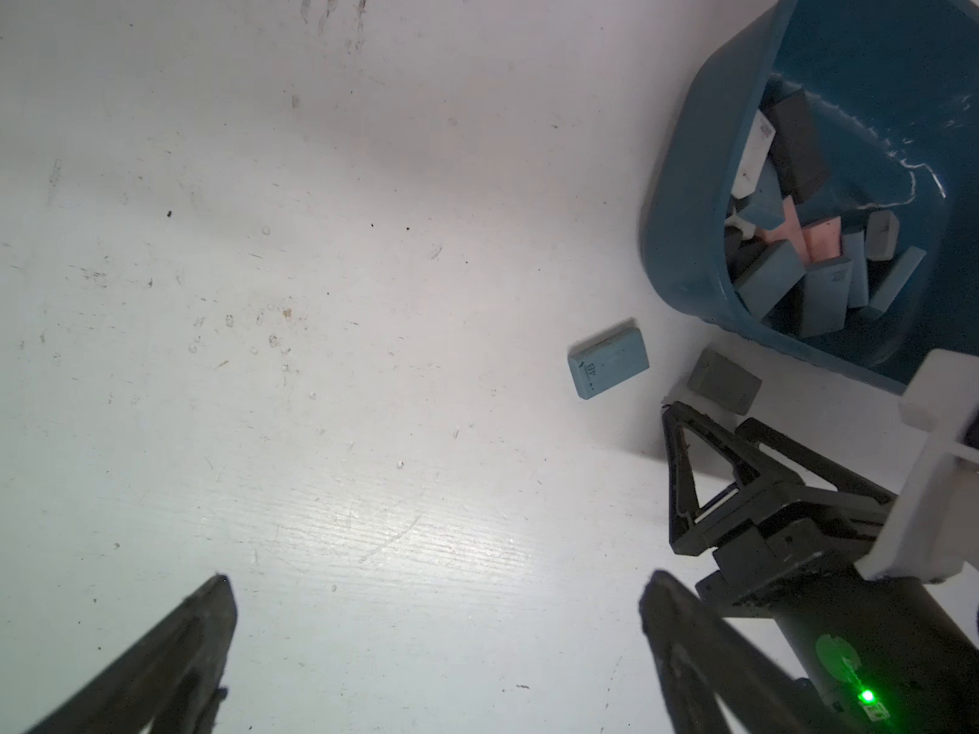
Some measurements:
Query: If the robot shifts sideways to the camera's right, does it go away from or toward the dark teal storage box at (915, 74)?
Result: toward
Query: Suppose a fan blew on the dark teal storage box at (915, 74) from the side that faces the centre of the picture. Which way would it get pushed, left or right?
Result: right
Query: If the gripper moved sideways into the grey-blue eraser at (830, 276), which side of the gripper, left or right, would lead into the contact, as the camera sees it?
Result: right
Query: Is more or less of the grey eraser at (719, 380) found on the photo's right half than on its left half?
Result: more
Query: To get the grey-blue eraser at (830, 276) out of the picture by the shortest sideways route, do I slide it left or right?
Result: right
